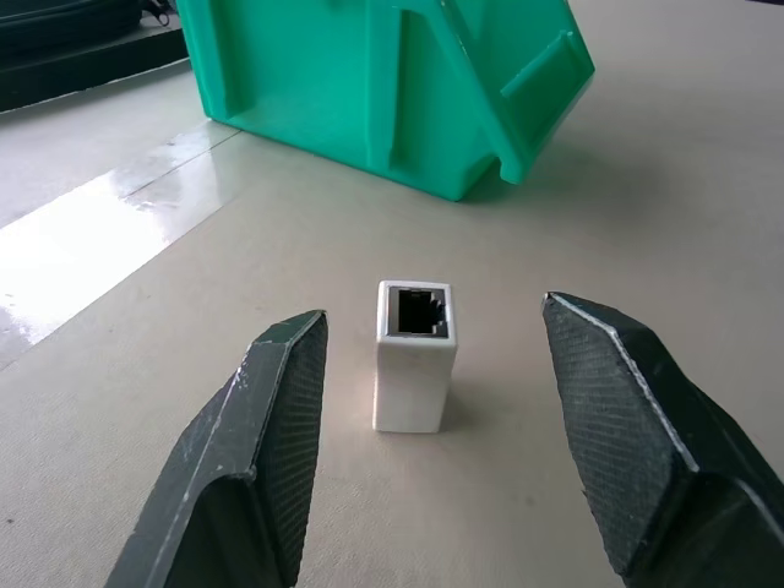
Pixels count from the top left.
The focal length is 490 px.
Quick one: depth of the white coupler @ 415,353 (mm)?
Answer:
about 108 millimeters
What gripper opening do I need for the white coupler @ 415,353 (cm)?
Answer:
about 1.7 centimeters
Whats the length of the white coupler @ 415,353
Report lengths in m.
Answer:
about 0.040 meters
